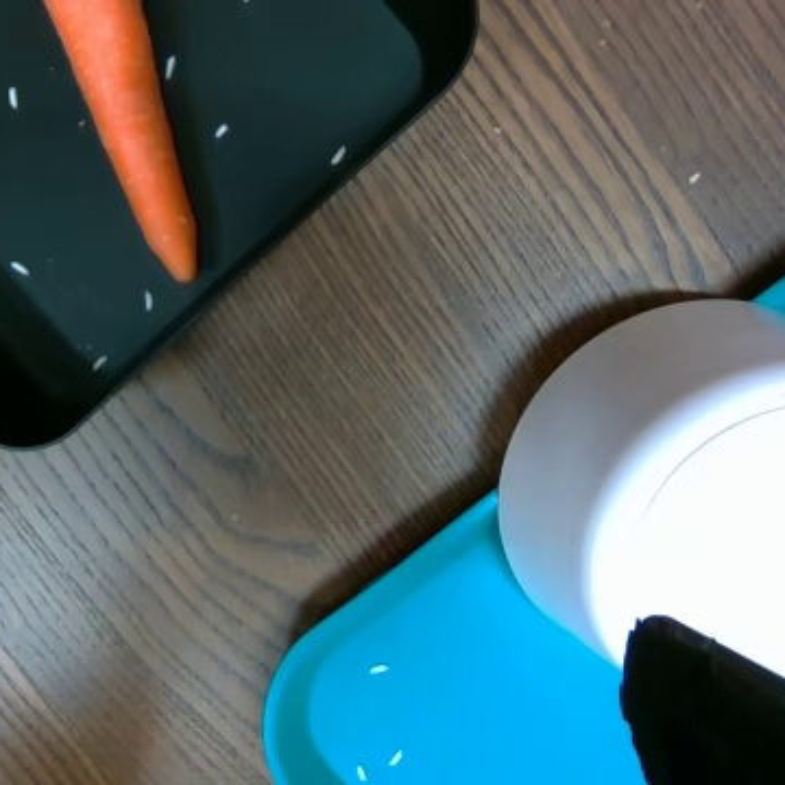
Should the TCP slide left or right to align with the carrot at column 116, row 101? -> left
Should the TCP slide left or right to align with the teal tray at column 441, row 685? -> right
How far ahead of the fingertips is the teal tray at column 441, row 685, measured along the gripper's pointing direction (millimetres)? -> around 105 mm
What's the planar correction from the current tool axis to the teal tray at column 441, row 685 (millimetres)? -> right 53 mm; down 126 mm
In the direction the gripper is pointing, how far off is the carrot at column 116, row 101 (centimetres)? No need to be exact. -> around 15 cm
